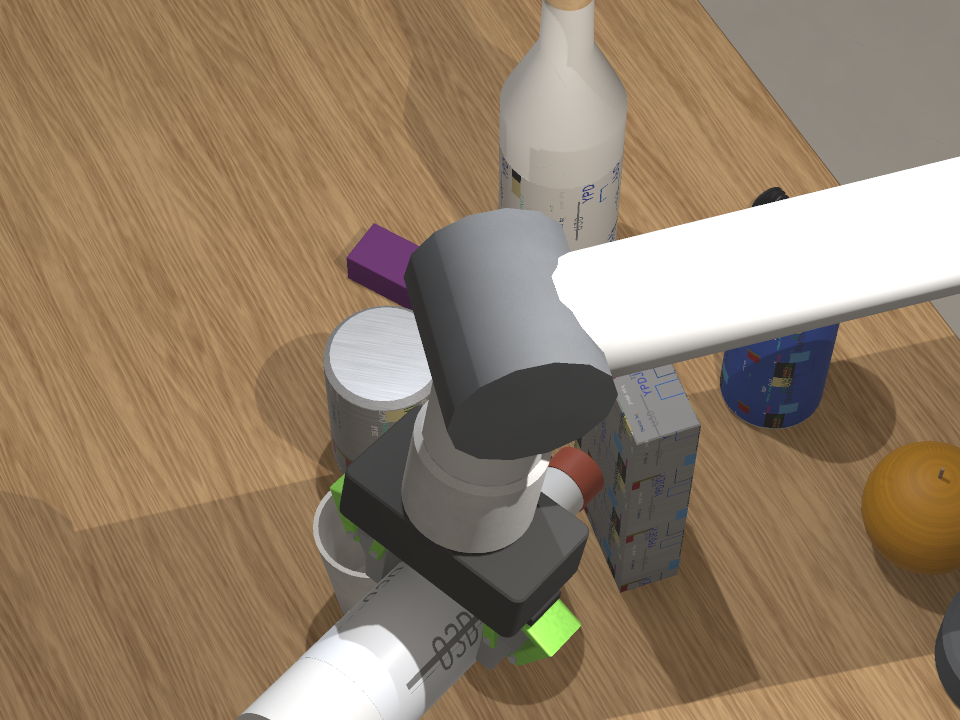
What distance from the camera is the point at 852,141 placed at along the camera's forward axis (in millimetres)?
2724

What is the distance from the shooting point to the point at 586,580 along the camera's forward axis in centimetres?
139.6

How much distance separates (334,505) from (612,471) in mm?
163

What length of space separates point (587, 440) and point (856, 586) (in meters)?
0.19

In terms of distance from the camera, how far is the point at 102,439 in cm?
144.9

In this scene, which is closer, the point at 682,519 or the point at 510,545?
the point at 510,545

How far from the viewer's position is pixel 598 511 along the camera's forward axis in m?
1.38

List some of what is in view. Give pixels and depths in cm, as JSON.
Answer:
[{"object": "box", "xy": [643, 476], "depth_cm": 127.3}]

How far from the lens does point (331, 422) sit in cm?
139.5

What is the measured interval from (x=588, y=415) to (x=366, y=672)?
0.625 ft

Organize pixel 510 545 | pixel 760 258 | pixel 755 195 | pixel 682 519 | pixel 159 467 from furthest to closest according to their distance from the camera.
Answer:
pixel 755 195, pixel 159 467, pixel 682 519, pixel 510 545, pixel 760 258

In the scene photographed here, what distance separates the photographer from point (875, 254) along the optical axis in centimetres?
91.8

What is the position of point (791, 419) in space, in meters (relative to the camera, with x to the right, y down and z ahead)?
(0.197, 0.038, 1.441)

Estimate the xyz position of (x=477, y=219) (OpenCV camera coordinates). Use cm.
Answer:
(-0.1, -5.8, 93.6)

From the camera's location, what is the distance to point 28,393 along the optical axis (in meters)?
1.47

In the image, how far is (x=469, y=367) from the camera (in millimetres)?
908

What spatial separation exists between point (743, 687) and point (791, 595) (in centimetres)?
6.9

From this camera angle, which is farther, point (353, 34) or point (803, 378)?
point (353, 34)
